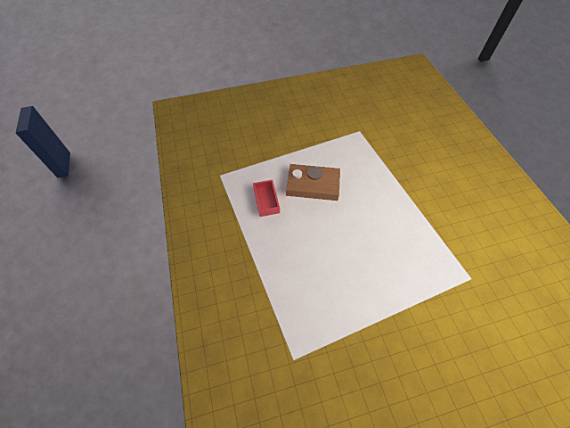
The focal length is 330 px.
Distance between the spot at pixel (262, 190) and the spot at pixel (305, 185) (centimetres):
10.2
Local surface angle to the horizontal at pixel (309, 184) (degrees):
2
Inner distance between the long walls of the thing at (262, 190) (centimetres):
3.9
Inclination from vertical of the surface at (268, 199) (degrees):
89
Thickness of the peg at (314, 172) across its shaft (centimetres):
3.6
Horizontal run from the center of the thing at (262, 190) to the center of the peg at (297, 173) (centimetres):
9.1
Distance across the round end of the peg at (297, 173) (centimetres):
2.2
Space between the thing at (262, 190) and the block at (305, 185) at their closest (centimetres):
2.4
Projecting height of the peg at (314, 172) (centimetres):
0.6
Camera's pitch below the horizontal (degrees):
58
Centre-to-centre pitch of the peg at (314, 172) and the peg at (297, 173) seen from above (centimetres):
4.1
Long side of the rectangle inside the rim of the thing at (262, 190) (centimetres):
7.4
